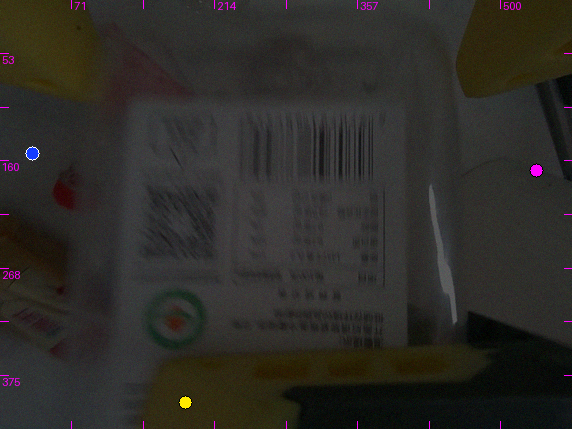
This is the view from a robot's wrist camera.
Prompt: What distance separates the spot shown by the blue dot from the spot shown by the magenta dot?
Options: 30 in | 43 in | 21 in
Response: 21 in

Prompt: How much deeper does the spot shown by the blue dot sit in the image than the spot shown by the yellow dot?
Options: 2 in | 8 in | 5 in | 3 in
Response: 8 in

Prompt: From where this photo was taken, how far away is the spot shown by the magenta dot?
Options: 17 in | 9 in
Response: 17 in

